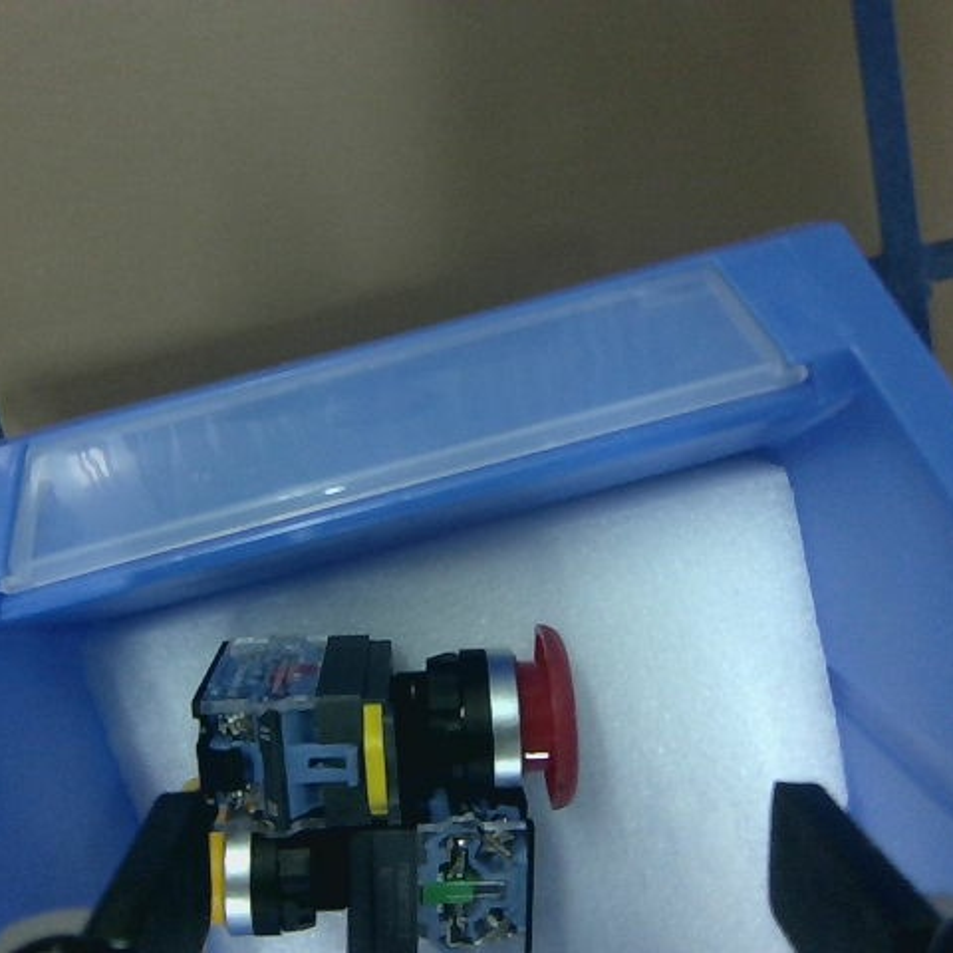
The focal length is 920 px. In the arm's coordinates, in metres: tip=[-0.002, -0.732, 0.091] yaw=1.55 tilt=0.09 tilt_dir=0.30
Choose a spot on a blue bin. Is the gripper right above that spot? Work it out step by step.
Blue bin: pixel (769, 348)
Going straight down, the gripper lands at: (467, 734)
Error right in the image ≈ 0.055 m
Error up in the image ≈ 0.079 m
Image right, in the arm's axes = (cos(yaw), sin(yaw)) = (cos(1.55), sin(1.55)) = (0.021, 1.000)
Image up, in the arm's axes = (-sin(yaw), cos(yaw)) = (-1.000, 0.021)
Move = error right × image right + error up × image up = 0.055 × (0.021, 1.000) + 0.079 × (-1.000, 0.021) = (-0.078, 0.057) m
New position = tip + move = (-0.002, -0.732) + (-0.078, 0.057) = (-0.080, -0.675) m
Distance to move = √((-0.078)² + 0.057²) = 0.097 m
Lined up (within 0.02 m)? 0.097 ≥ 0.02, so no
